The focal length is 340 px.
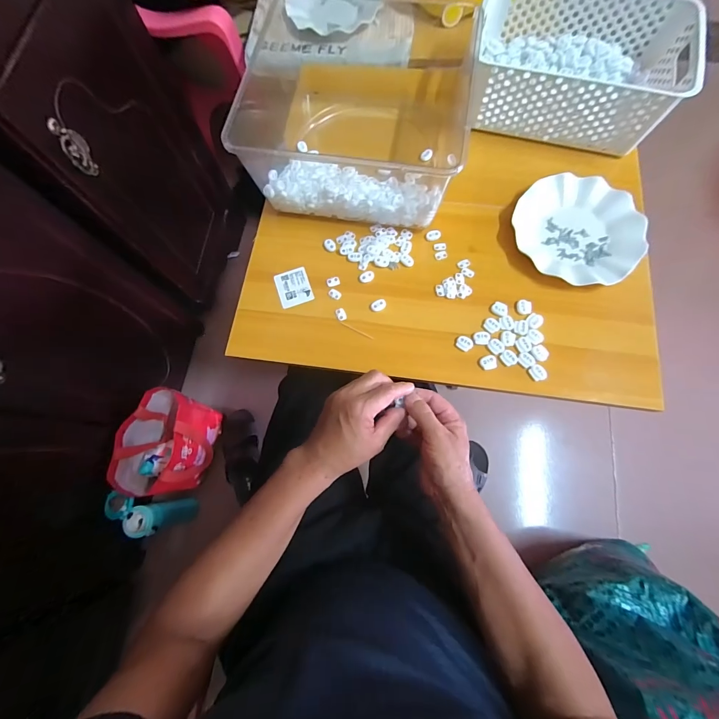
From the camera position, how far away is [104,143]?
1.954 ft

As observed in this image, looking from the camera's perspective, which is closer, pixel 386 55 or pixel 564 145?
pixel 564 145

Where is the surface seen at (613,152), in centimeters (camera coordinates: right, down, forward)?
(40.7, -33.3, 55.2)

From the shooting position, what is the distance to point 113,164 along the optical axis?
0.622 m

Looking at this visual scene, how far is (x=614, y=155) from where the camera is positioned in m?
0.556

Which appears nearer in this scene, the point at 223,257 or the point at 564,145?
the point at 564,145

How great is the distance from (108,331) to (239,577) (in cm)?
60.8

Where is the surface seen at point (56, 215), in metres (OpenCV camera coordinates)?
(-0.492, -0.234, 0.559)

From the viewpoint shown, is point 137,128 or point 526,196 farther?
point 137,128

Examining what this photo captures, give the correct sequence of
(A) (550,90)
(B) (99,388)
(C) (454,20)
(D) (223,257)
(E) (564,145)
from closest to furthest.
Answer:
1. (A) (550,90)
2. (E) (564,145)
3. (C) (454,20)
4. (B) (99,388)
5. (D) (223,257)

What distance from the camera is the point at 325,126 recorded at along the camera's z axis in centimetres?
60.3

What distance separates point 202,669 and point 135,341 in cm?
67.4

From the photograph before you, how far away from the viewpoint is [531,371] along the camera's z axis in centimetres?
46.5

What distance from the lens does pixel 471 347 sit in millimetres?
480

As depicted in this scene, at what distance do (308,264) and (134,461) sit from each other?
0.632 meters

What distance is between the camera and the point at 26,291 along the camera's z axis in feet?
1.758

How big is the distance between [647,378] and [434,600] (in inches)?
15.81

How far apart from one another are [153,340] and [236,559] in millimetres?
654

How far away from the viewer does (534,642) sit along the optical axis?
1.045 feet

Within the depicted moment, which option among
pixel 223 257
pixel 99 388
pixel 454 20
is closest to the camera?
pixel 454 20

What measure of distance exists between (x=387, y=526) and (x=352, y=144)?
2.031ft

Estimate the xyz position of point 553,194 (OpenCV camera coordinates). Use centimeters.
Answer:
(29.8, -25.4, 52.9)

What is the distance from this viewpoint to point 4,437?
1.827 feet
